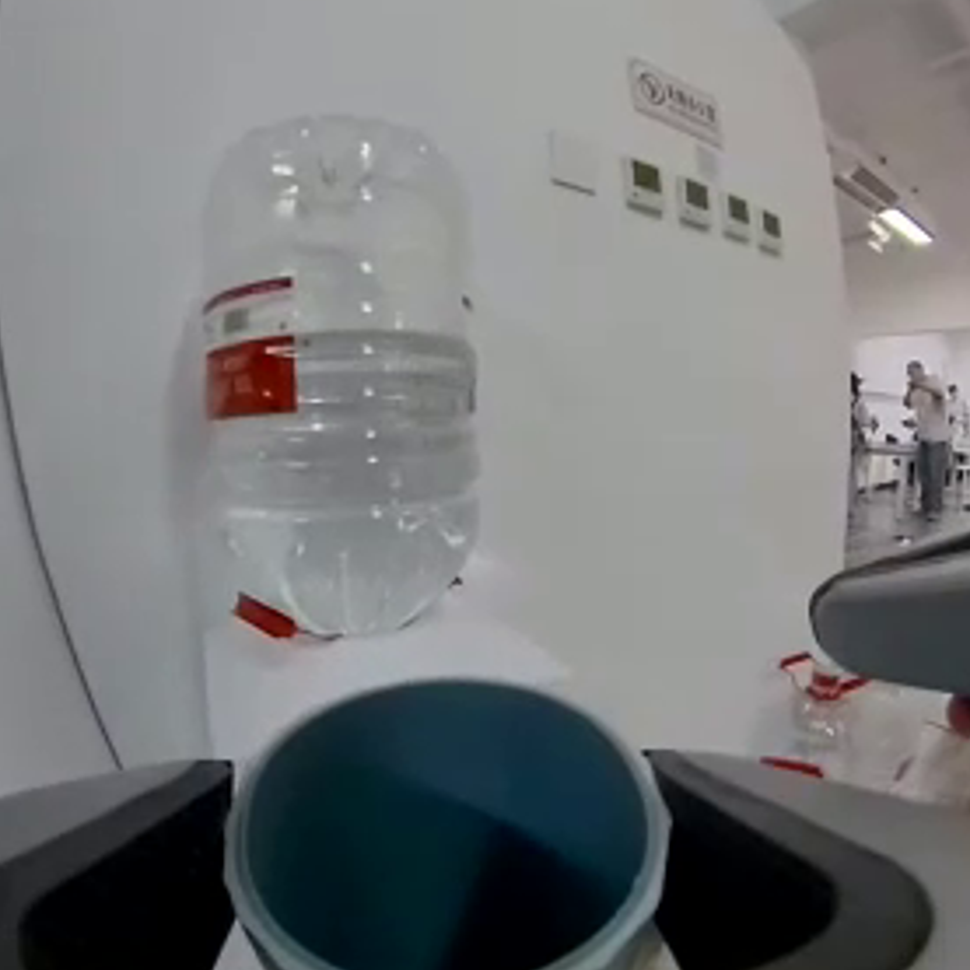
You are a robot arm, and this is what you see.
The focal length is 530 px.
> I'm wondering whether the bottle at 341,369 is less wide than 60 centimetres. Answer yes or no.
yes
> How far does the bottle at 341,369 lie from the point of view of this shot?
Depth: 38.9 centimetres.
